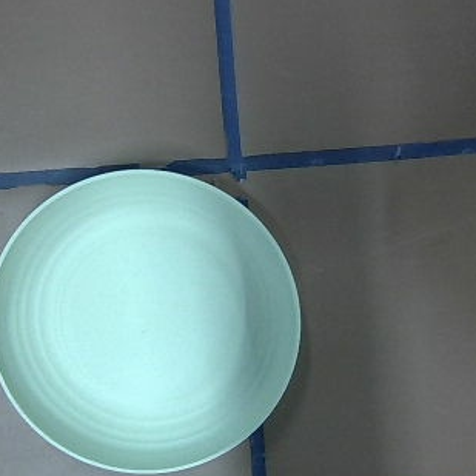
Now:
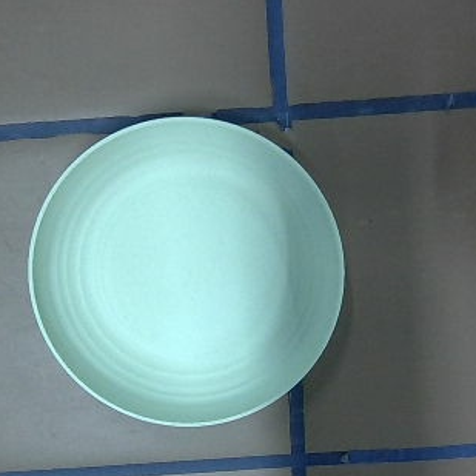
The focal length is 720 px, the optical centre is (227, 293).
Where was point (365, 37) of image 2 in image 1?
[316, 91]
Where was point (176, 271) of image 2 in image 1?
[135, 319]
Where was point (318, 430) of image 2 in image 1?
[279, 473]
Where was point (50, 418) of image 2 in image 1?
[10, 467]
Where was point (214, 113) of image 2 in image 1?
[170, 164]
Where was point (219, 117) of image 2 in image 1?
[175, 169]
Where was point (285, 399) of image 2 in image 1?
[246, 444]
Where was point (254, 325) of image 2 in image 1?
[214, 371]
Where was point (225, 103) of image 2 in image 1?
[181, 155]
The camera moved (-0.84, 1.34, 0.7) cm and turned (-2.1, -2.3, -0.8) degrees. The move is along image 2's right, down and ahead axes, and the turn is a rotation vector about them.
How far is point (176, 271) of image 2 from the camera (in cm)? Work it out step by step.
In image 1: (135, 319)
Lens distortion: small
Without the rotation = (135, 319) rotated by (2.1, 2.3, 0.8) degrees = (164, 291)
Shift in y = 291 - 271 = 20 px
Pixels from centre = 291 - 293 = -2 px
Depth = (focal length * move down - pixels from centre * move ahead) / shift = (720 * 1.34 - (-2) * 0.7) / 20 = (964.8 - (-1.4)) / 20 = 966.2 / 20 = 48.3 cm
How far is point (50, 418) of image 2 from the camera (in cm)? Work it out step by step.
In image 1: (10, 467)
Lens distortion: small
Without the rotation = (10, 467) rotated by (2.1, 2.3, 0.8) degrees = (41, 435)
Shift in y = 435 - 418 = 17 px
Pixels from centre = 435 - 293 = 142 px
Depth = (focal length * move down - pixels from centre * move ahead) / shift = (720 * 1.34 - 142 * 0.7) / 17 = (964.8 - 99.4) / 17 = 865.4 / 17 = 50.9 cm
